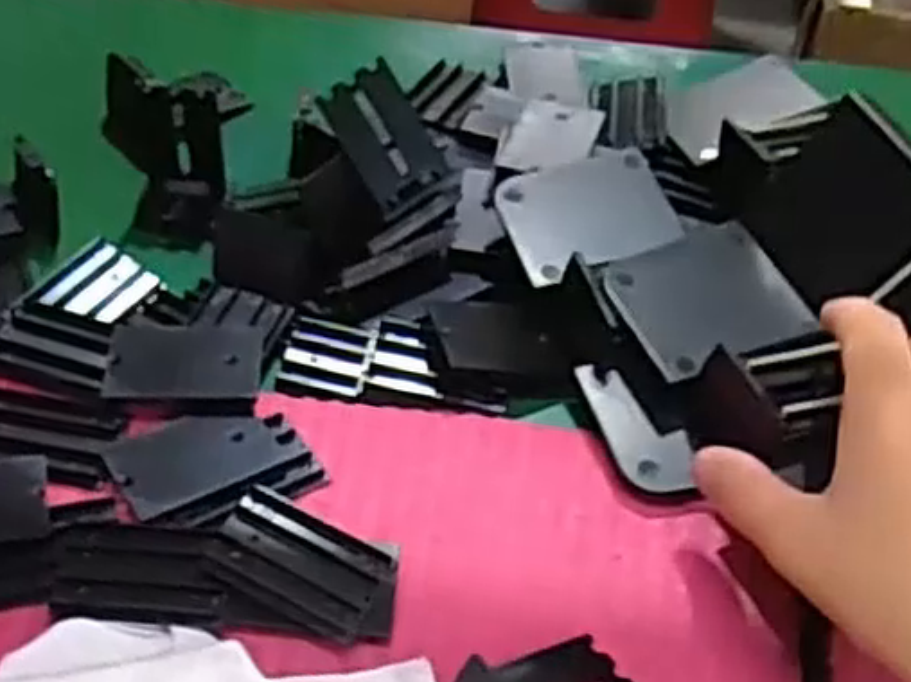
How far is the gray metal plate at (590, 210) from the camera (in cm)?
50.6
